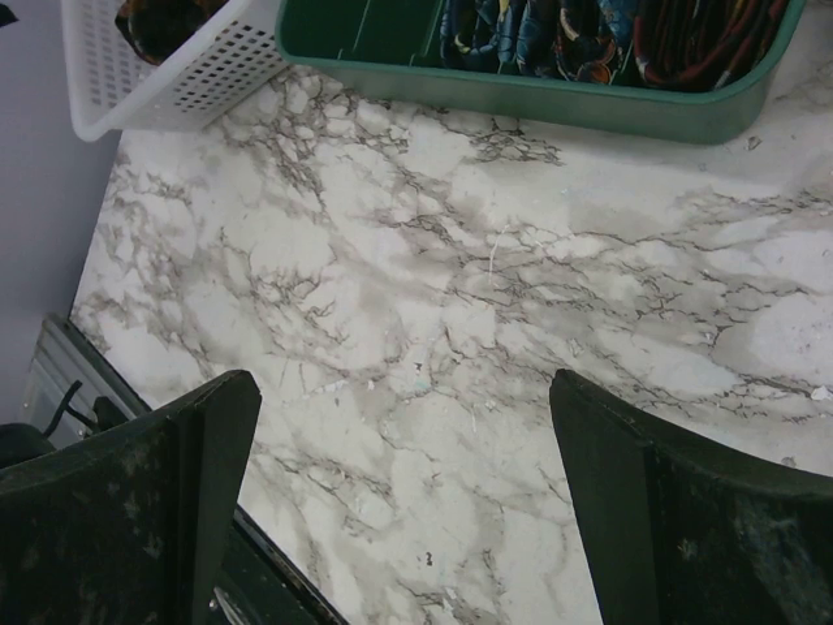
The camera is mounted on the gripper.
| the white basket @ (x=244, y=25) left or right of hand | left |
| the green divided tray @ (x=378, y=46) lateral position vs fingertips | 0.02 m left |
